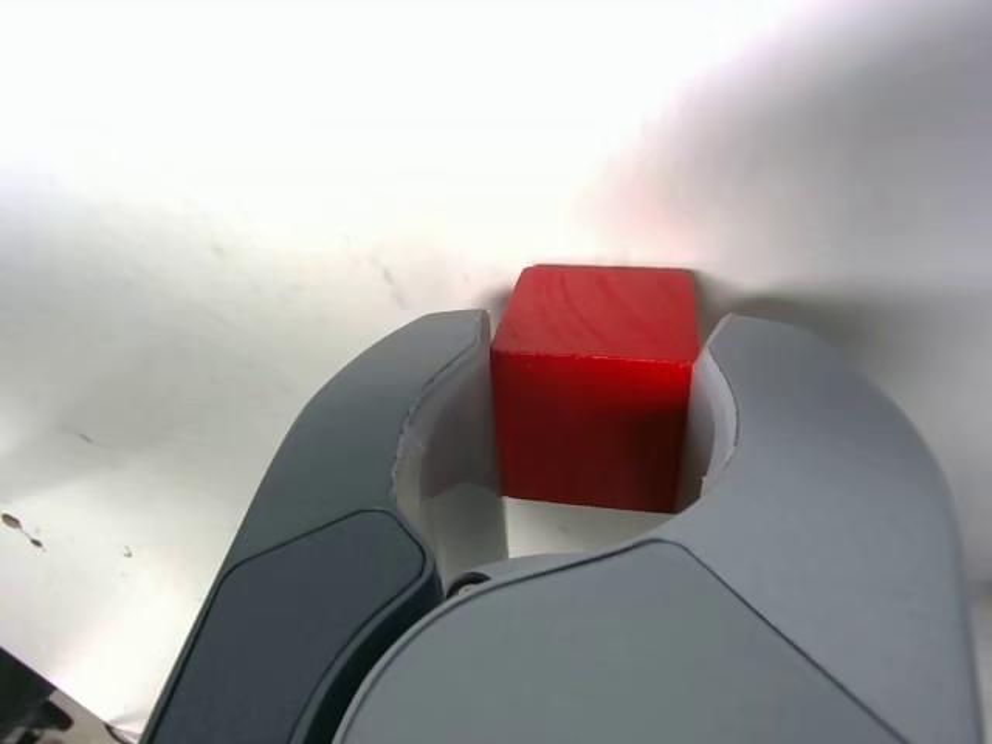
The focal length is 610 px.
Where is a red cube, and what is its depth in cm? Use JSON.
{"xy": [592, 389], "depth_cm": 11.3}
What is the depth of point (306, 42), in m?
0.14
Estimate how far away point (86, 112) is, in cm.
16.1
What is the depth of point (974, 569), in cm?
17.2
